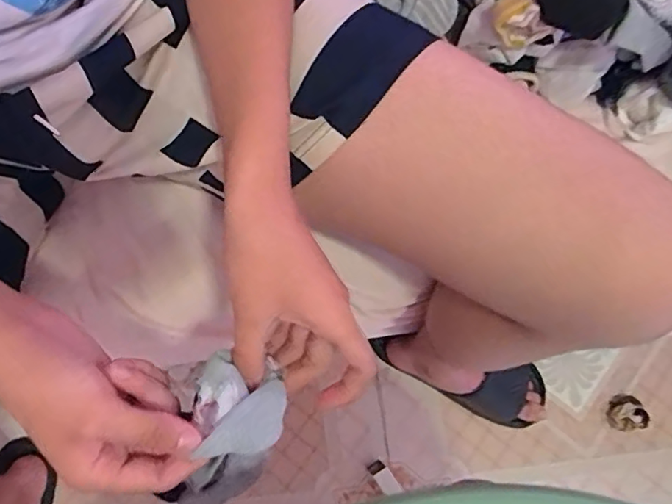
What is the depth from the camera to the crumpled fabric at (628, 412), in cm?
77.0
